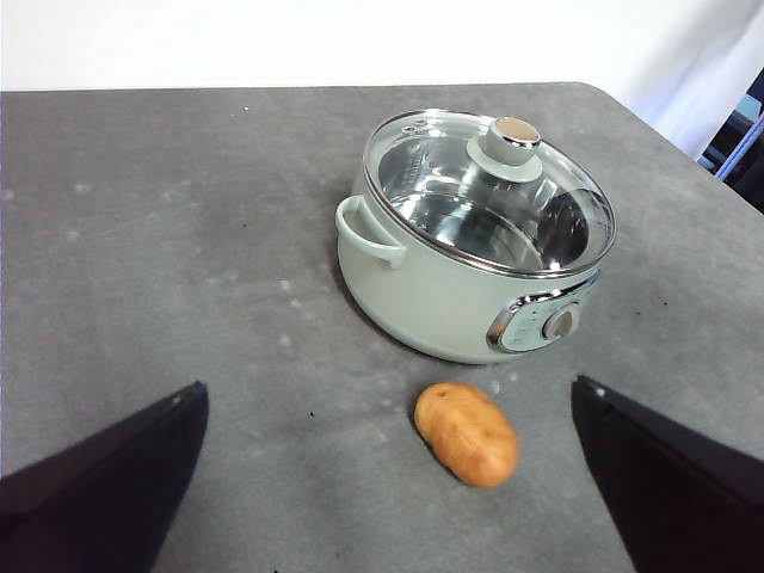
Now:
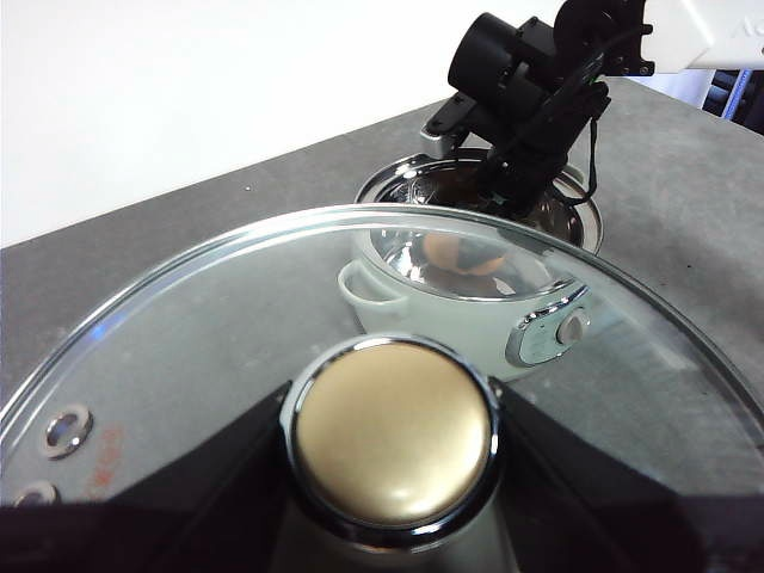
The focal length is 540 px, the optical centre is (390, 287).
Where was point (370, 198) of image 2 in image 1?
[387, 142]
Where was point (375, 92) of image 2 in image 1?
[400, 53]
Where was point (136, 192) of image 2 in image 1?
[126, 76]
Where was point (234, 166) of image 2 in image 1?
[237, 82]
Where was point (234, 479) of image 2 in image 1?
on the gripper
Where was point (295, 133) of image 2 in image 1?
[309, 68]
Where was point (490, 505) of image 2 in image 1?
moved
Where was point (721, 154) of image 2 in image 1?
[712, 211]
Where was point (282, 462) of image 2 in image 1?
on the gripper
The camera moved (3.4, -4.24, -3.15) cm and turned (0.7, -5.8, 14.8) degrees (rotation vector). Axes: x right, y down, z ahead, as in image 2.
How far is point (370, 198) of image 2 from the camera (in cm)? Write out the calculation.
Same point in image 1: (387, 142)
Lens distortion: small
With the camera's turn undone = (387, 142) rotated by (-0.7, 5.8, -14.8) degrees = (405, 147)
Disparity in y = 147 − 198 = -51 px
Pixels from centre = 147 − 287 = -140 px
Depth = (focal length × move down − pixels from centre × move ahead) / disparity = (540 × (-4.24) − (-140) × (-3.15)) / (-51) = (-2289.6 − 441) / (-51) = -2730.6 / (-51) = 53.5 cm
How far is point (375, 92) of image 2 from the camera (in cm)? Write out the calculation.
Same point in image 1: (400, 53)
Lens distortion: small
With the camera's turn undone = (400, 53) rotated by (-0.7, 5.8, -14.8) degrees = (395, 59)
Disparity in y = 59 − 92 = -33 px
Pixels from centre = 59 − 287 = -228 px
Depth = (focal length × move down − pixels from centre × move ahead) / disparity = (540 × (-4.24) − (-228) × (-3.15)) / (-33) = (-2289.6 − 718.2) / (-33) = -3007.8 / (-33) = 91.1 cm
